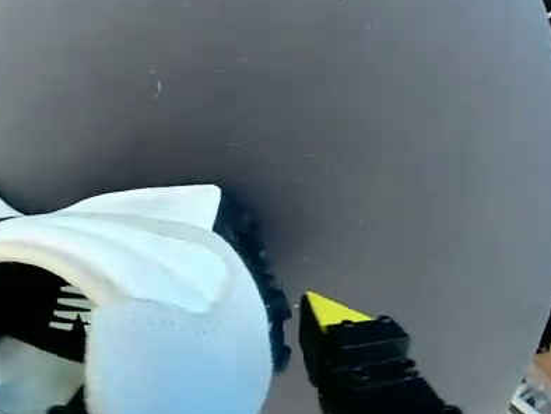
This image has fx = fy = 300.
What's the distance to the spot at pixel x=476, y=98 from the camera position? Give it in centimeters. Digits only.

15.4

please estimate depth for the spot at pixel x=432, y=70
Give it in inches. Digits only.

5.9

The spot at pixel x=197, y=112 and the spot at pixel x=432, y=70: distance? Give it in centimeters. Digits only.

14.1

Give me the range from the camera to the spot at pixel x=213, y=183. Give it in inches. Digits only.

5.6

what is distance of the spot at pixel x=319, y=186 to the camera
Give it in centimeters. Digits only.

14.8

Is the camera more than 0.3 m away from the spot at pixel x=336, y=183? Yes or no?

no

